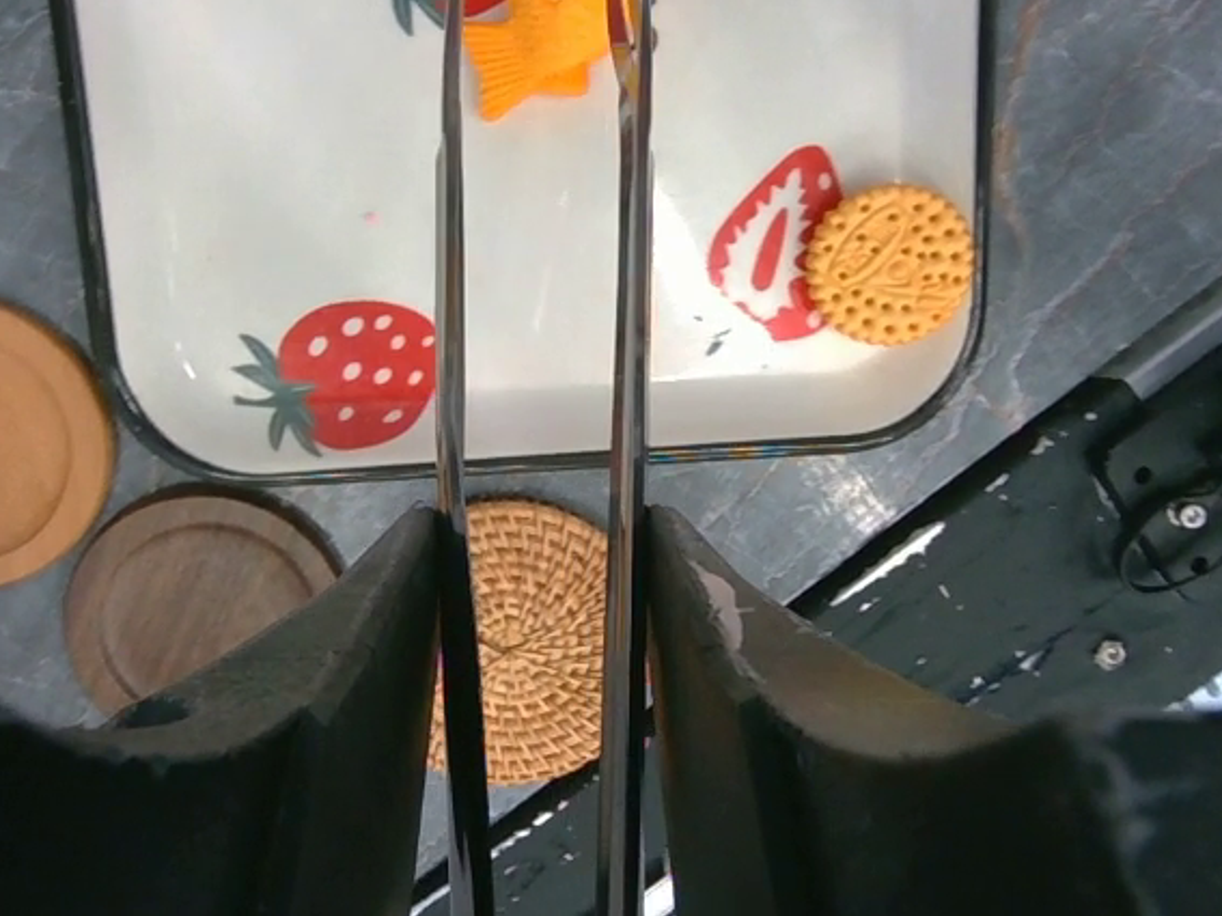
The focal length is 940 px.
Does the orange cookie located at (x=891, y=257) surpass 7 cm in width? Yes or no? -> No
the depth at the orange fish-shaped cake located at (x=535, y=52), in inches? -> 10.4 in from the camera.
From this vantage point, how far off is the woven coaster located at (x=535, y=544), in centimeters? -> I'd estimate 29.6 cm.
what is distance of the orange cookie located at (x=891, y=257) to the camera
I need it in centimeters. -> It's about 27.6 cm away.
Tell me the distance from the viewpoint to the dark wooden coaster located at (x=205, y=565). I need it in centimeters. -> Close to 29.0 cm.
